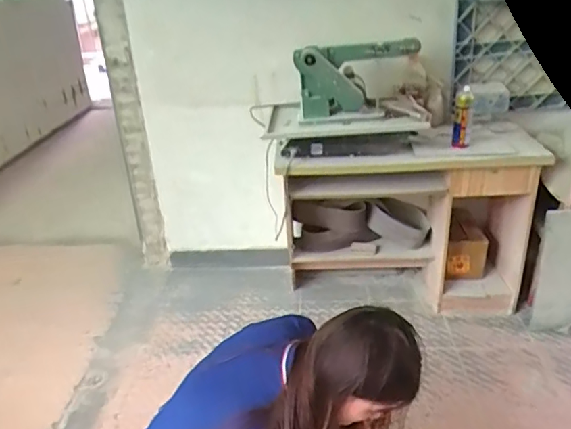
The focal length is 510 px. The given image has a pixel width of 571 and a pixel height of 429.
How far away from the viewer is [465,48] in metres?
2.136

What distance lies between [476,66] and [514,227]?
0.708 m

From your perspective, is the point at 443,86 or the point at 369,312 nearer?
the point at 369,312

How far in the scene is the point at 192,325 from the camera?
2234 mm

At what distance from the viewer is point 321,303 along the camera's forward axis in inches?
94.40

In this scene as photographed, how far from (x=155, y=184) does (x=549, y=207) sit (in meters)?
1.781

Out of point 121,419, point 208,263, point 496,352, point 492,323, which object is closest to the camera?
point 121,419

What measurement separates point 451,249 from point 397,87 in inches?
28.63

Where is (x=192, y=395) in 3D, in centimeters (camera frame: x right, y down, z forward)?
(-20.6, 40.2, 112.4)

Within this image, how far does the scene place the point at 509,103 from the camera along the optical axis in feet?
7.202

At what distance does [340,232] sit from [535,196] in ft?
2.673

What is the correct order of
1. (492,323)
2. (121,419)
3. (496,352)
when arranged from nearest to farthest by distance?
1. (121,419)
2. (496,352)
3. (492,323)

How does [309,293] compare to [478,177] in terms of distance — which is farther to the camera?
[309,293]

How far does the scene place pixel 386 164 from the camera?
1.955 m

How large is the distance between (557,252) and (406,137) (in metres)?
0.762

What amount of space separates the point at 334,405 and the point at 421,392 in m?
1.071

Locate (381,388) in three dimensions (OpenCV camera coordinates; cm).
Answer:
(16.4, 29.7, 86.1)

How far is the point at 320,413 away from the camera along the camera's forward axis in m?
0.883

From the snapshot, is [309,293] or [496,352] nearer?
[496,352]

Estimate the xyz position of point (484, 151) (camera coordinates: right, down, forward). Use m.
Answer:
(0.751, -0.239, 1.911)

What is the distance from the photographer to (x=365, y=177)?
2.012 m

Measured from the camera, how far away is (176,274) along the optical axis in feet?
8.623

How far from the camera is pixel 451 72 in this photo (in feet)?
7.133
